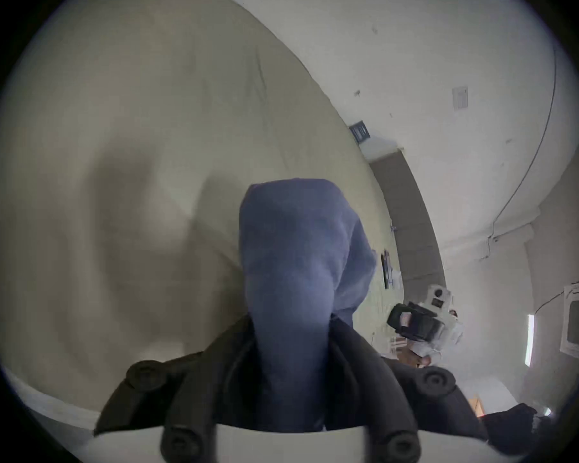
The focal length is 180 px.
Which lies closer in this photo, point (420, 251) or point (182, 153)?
point (182, 153)

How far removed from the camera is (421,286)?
83.6 cm

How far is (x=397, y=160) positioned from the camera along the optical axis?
118.1 centimetres

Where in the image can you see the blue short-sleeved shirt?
[286,283]

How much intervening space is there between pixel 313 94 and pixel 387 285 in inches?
32.78

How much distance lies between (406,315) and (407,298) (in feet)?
2.890

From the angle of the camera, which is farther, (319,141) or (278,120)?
(319,141)

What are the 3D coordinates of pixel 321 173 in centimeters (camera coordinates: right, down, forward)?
(6.1, -11.0, 33.3)

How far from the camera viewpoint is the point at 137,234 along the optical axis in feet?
0.257

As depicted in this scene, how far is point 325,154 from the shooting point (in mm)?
387

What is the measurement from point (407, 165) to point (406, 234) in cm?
55.7

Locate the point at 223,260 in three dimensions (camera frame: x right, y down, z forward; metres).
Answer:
(-0.047, 0.020, 0.123)

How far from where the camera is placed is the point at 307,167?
0.925 ft

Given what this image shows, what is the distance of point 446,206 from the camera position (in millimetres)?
2090

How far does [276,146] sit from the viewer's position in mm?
219

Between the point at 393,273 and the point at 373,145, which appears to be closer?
the point at 393,273

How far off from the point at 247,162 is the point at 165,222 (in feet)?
0.336

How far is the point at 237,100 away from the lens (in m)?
0.176
